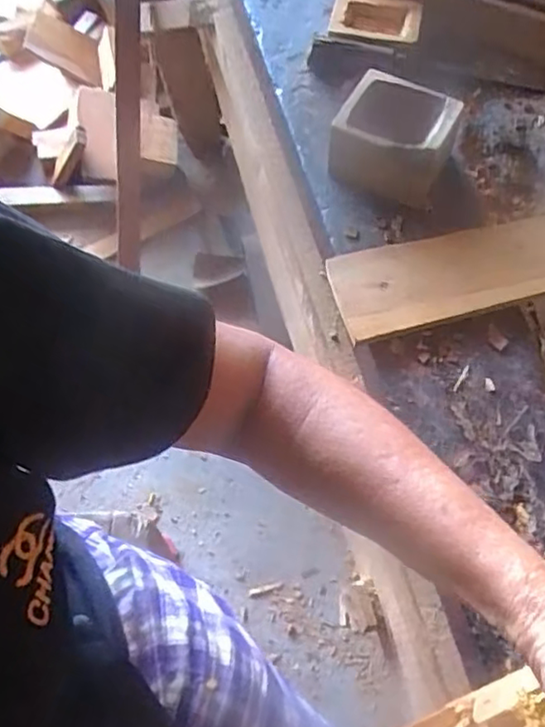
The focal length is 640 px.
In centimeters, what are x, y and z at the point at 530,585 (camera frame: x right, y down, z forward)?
(11.2, 9.7, 27.6)

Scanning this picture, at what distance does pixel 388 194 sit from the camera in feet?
2.088

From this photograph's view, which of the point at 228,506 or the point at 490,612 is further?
the point at 228,506

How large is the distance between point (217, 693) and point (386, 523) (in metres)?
0.241

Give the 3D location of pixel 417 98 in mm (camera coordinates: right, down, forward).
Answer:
(139, -253, 618)

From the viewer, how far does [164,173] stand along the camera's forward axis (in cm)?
160.6

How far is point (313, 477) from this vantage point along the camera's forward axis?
35.8 centimetres

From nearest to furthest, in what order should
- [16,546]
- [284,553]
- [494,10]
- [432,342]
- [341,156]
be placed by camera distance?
[16,546], [432,342], [341,156], [494,10], [284,553]

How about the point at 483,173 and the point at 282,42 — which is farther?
the point at 282,42

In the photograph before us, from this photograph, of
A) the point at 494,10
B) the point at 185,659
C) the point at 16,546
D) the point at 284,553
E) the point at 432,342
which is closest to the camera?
the point at 16,546

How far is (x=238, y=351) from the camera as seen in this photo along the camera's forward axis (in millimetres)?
368

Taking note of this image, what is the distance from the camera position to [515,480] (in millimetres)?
497

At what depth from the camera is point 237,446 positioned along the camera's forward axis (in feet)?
1.279

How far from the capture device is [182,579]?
536mm

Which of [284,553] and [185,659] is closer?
[185,659]

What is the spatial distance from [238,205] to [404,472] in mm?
1278

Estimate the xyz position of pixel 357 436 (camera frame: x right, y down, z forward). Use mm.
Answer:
(45, 39, 341)

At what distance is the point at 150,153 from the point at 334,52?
3.011 ft

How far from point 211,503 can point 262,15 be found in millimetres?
787

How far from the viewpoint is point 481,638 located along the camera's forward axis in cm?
44.6

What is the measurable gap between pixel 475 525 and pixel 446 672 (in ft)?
0.868

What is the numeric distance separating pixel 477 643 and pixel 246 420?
24.0 centimetres

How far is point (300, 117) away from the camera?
0.688m
